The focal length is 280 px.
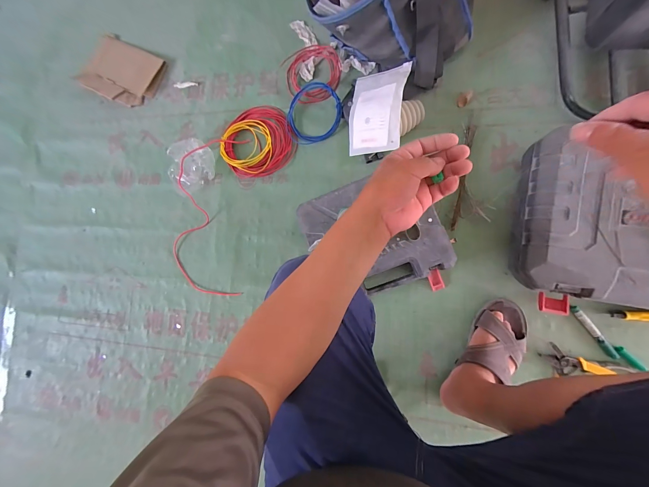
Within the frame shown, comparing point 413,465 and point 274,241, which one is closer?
point 413,465

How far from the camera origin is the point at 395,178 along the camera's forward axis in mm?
295

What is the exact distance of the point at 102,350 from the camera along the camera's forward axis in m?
0.827

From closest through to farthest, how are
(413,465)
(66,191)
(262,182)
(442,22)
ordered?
1. (413,465)
2. (442,22)
3. (262,182)
4. (66,191)

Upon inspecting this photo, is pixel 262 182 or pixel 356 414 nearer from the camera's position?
pixel 356 414

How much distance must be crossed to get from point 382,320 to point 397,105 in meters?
0.494

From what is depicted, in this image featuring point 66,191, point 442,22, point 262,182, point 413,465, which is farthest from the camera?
point 66,191

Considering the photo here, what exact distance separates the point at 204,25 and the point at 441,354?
1.081 metres

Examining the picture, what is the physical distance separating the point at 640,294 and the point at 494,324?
23.6 cm

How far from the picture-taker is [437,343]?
0.658m

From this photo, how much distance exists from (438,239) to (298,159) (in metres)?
0.403

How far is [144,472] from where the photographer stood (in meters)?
0.203

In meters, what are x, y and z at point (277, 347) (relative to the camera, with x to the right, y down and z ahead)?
(-0.049, 0.107, 0.287)

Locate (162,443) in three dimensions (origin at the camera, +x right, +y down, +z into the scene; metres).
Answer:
(-0.128, 0.158, 0.219)

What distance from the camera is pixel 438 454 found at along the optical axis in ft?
1.137

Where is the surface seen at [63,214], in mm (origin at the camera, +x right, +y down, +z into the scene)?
(-711, -79, 756)

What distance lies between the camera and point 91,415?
848 mm

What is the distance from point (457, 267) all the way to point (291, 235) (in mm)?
415

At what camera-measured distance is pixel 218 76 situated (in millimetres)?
781

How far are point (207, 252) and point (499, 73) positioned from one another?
2.799ft

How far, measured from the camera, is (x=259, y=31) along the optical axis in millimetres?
762

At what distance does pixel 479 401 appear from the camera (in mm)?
494

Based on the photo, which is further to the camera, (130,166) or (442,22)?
(130,166)
